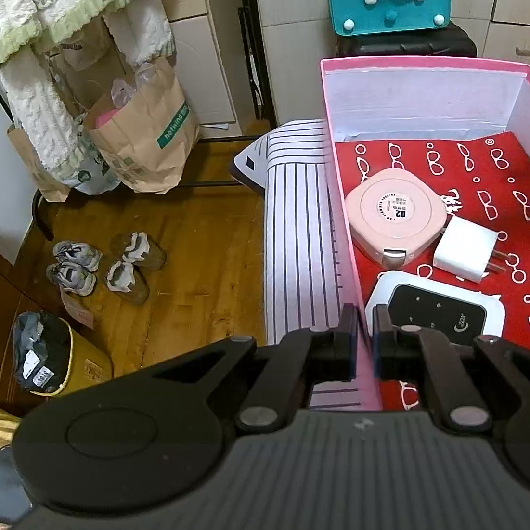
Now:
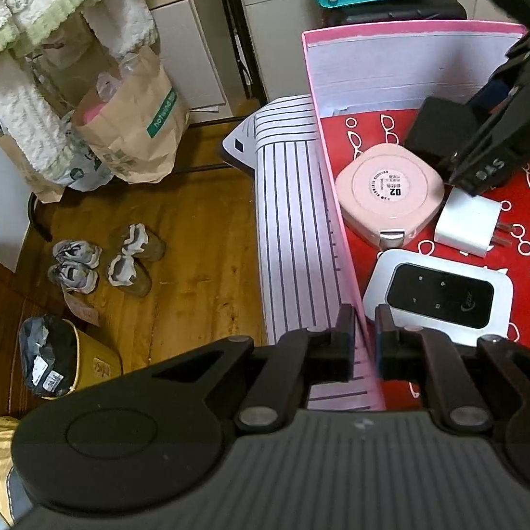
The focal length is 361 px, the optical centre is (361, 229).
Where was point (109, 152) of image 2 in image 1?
[117, 158]
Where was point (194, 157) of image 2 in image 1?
[201, 172]
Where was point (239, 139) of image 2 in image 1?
[250, 157]
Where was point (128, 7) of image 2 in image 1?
[148, 17]
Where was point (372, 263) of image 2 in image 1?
[373, 281]
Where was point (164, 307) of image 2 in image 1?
[160, 317]
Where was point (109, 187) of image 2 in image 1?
[115, 194]
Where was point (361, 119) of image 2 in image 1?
[370, 146]
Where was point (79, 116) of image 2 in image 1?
[92, 119]
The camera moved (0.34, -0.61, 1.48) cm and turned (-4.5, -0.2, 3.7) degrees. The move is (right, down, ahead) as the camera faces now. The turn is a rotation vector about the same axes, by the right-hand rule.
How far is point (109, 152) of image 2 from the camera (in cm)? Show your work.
Match in image 1: (117, 158)
Lens distortion: too large to triangulate
Depth ≈ 78.6 cm
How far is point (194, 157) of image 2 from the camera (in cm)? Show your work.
Match in image 1: (201, 172)
Lens distortion: too large to triangulate
Depth ≈ 118.4 cm
